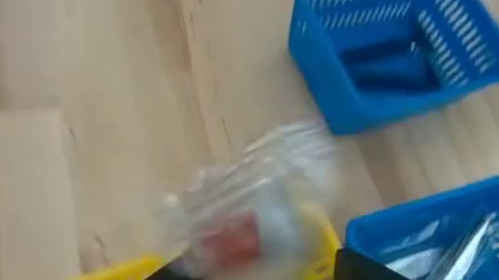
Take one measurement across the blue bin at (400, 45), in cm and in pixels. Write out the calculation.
Actual size ≈ 15.2 cm
Edge pixels: (298, 64), (483, 5)
Apparent size = √((483 - 298)² + (64 - 5)²) = 194 px
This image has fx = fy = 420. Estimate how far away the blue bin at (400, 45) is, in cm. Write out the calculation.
Depth = focal length · actual size / apparent size = 420 · 15.2 / 194 = 32.9 cm
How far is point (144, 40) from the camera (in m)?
0.300
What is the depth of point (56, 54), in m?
0.280
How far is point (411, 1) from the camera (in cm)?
34.6
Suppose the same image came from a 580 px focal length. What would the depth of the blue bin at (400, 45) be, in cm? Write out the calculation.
Depth = focal length · actual size / apparent size = 580 · 15.2 / 194 = 45.4 cm
